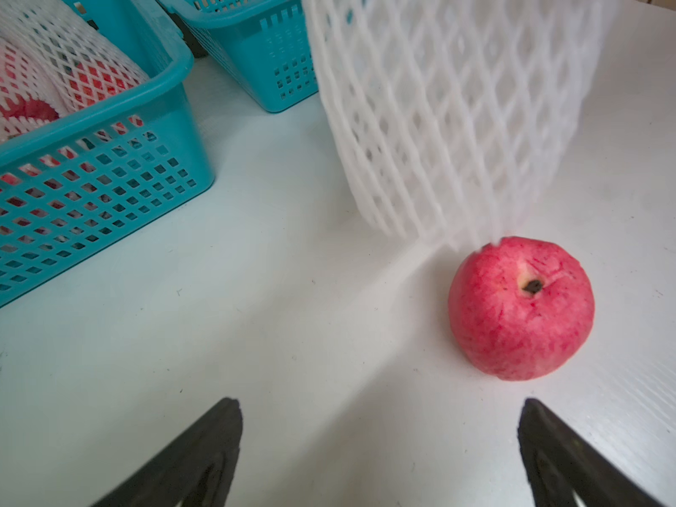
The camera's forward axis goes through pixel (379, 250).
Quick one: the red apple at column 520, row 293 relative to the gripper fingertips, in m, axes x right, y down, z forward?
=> [0.071, -0.031, 0.047]
